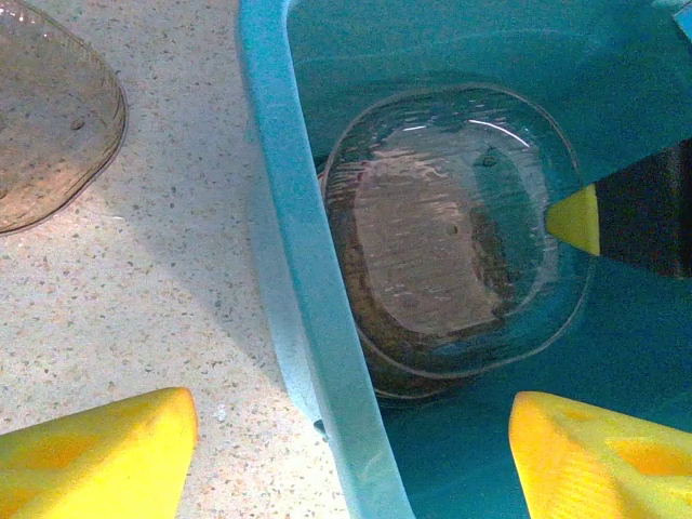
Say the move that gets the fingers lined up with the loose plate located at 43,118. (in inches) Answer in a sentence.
Translate 7.8 inches left and 1.3 inches up.
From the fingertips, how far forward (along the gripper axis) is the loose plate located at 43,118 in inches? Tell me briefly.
Approx. 8.1 inches.
